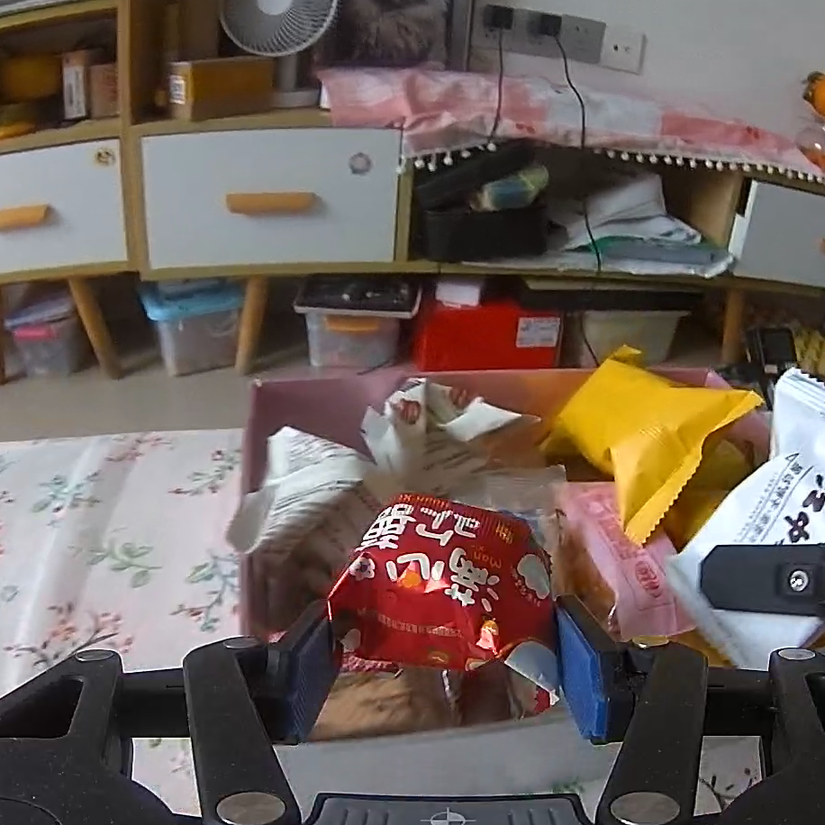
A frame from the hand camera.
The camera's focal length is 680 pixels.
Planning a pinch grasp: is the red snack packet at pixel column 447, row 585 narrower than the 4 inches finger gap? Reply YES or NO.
YES

